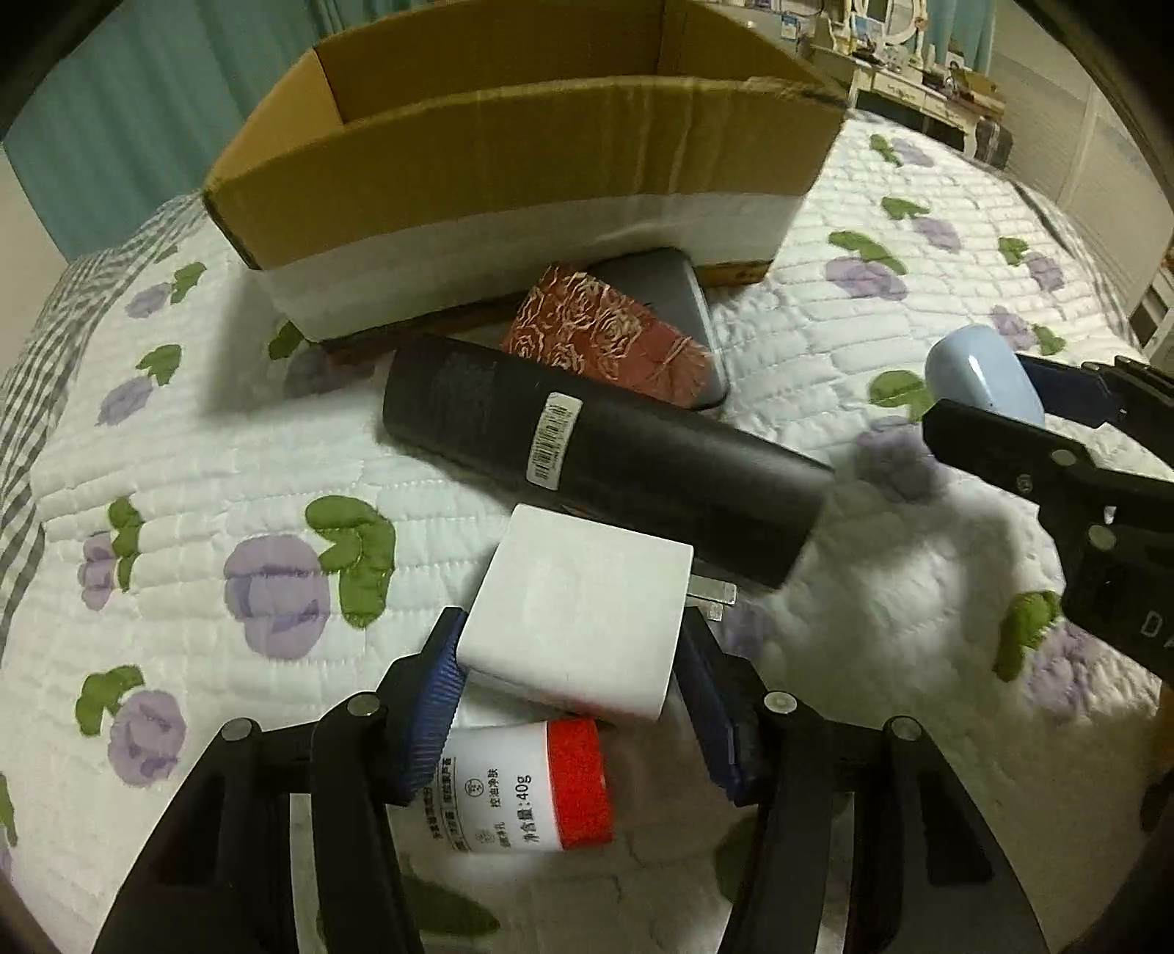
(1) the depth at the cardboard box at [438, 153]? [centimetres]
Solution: 9.3 cm
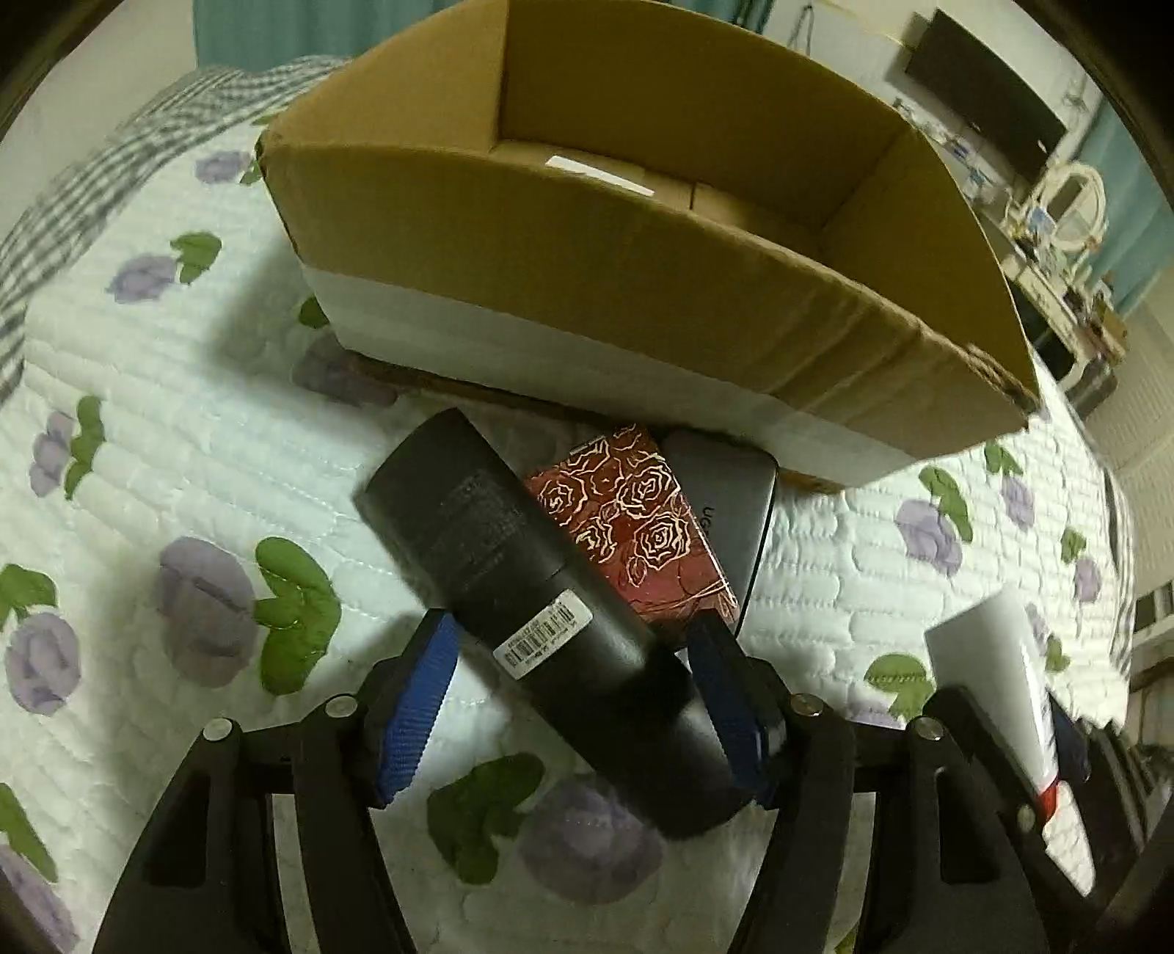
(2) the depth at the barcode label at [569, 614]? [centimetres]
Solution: 11.0 cm
